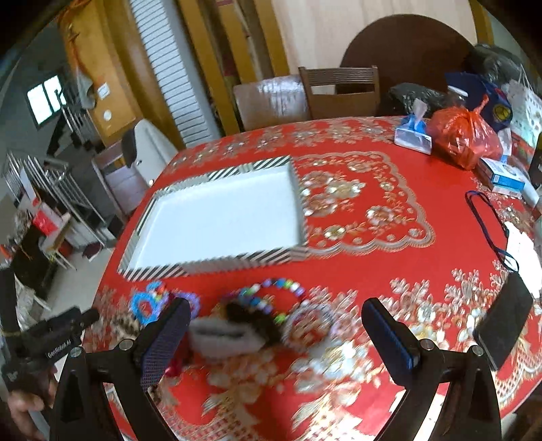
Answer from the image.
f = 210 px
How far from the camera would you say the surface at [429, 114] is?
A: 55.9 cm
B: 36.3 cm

A

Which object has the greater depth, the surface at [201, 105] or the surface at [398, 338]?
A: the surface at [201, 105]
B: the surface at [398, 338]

A

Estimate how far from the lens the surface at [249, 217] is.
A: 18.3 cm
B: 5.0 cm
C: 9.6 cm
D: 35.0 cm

D

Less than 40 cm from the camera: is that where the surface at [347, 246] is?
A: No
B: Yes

B

